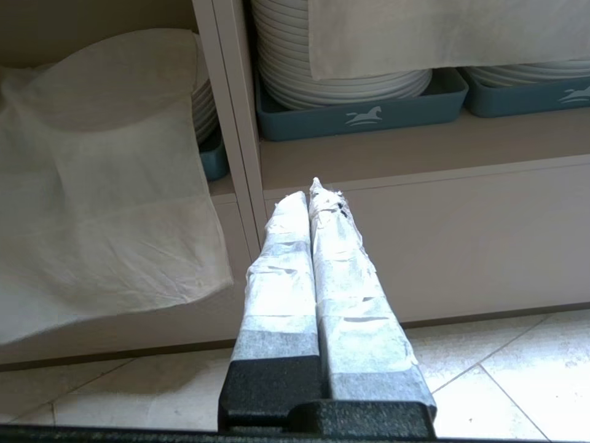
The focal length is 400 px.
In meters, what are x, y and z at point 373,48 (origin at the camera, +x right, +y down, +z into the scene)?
(0.083, -0.186, 0.426)

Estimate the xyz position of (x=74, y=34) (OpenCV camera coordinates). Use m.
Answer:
(-0.349, -0.296, 0.597)

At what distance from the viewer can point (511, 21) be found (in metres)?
0.414

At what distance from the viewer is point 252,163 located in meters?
0.413

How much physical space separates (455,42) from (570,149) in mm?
183

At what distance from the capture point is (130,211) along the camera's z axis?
1.423 ft

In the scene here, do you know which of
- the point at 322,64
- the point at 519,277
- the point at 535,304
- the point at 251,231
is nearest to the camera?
the point at 322,64

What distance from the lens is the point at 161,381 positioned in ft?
2.280

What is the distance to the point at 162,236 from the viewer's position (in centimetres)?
45.1

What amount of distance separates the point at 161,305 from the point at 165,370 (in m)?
0.288

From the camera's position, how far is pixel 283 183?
1.472ft

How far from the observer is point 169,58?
0.513 meters

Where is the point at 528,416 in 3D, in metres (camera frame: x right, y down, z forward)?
(0.374, 0.314, 0.639)

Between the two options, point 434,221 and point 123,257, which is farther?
point 434,221

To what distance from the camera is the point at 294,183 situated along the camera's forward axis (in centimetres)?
44.9

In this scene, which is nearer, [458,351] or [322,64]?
[322,64]

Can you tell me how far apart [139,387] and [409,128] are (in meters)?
0.625

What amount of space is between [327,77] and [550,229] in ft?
1.216

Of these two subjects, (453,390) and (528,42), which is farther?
(453,390)

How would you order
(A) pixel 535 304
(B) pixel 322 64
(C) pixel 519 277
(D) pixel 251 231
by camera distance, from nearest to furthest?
(B) pixel 322 64
(D) pixel 251 231
(C) pixel 519 277
(A) pixel 535 304

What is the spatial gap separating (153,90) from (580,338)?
817 millimetres

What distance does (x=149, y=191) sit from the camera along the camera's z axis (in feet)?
1.413

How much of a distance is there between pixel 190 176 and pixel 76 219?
0.137 meters
